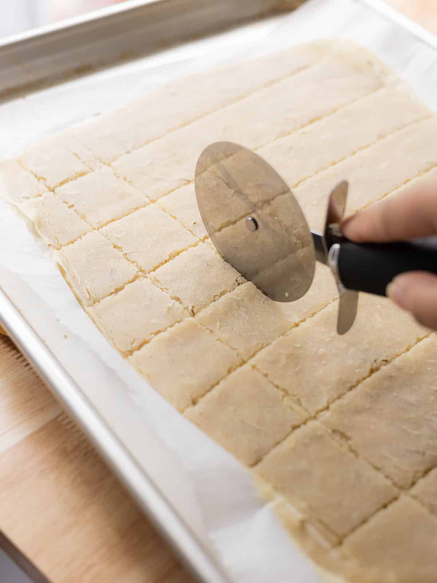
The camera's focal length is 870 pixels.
### How far is the pizza cutter blade @ x=255, y=221 from me, looking through this camera?
328 mm

### what is distance between the surface at x=418, y=242 and the surface at x=382, y=151
132 mm

### Let me know the depth of the surface at x=322, y=473.
306 mm

### How far is the surface at x=221, y=372 from where the picture was taken?
330 mm

### From the camera, how far is the surface at x=418, y=242?
281 mm

### Estimate how far from the lens the surface at x=382, y=151 is.
403 mm

